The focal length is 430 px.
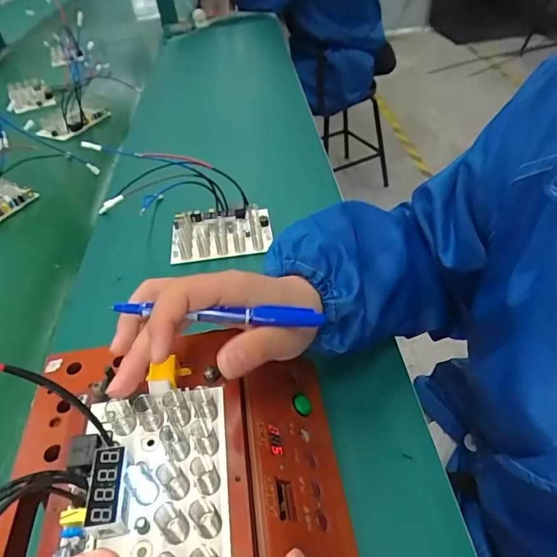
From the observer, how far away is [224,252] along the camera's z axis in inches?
20.96

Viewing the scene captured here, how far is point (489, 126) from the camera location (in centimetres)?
34.3

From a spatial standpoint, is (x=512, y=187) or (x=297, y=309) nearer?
(x=297, y=309)

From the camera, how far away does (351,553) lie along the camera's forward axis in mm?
277

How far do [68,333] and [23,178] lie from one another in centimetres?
38.6

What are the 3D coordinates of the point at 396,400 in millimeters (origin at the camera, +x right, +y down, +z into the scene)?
(104, 107, 381)

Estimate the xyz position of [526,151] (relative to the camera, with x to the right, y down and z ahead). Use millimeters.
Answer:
(170, -87, 296)

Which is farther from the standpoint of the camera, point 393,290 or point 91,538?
point 393,290

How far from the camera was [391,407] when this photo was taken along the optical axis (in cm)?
37.4

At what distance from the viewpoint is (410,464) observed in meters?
0.34

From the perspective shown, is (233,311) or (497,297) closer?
(233,311)

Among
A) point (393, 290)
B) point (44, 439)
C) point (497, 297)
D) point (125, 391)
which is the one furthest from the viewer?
point (393, 290)

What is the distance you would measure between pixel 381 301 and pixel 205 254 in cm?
24.8

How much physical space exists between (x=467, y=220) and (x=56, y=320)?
43.2 cm

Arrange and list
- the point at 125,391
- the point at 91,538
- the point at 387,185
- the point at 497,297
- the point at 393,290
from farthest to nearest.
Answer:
1. the point at 387,185
2. the point at 393,290
3. the point at 497,297
4. the point at 125,391
5. the point at 91,538

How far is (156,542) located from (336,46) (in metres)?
1.83

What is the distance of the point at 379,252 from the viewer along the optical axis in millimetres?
382

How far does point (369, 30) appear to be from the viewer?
172.5 centimetres

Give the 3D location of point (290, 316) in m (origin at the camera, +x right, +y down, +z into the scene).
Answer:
(0.008, 0.024, 0.278)

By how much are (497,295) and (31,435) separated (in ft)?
1.16

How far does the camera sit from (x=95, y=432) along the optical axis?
258 millimetres

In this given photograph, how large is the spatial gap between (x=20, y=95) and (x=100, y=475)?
3.495ft

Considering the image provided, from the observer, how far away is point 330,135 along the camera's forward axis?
236.3 centimetres
